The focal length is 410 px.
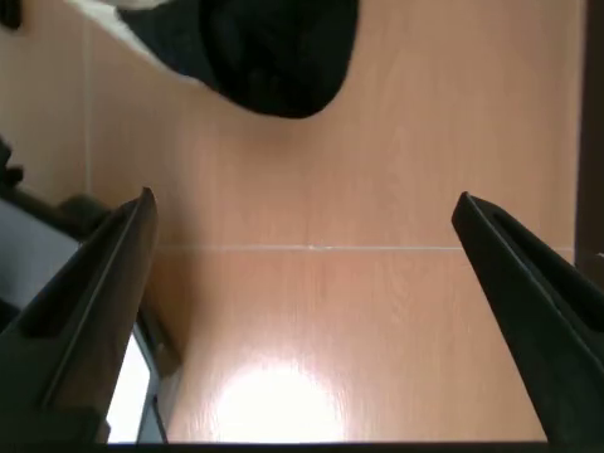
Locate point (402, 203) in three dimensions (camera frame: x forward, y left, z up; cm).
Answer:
(65.3, -15.6, 3.6)

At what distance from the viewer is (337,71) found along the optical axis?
0.339 m

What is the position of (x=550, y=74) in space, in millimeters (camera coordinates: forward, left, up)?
(651, -384, 235)

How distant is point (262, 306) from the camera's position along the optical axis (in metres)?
0.642

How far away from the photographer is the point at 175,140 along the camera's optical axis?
0.641 m

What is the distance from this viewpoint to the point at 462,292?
0.656 m

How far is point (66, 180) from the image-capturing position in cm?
63.9

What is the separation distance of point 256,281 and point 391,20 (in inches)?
18.10

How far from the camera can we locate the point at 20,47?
63.0 centimetres

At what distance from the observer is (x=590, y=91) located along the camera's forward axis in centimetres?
60.8

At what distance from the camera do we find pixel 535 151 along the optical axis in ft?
2.147

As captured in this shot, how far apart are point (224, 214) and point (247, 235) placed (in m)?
0.050

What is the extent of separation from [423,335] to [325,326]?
0.503ft

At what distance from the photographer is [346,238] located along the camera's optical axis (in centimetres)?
64.9

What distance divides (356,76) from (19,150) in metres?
0.563

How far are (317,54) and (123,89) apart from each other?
44.1 cm

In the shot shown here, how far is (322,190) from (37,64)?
509mm

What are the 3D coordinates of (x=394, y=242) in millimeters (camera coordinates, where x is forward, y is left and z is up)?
(654, -145, -25)
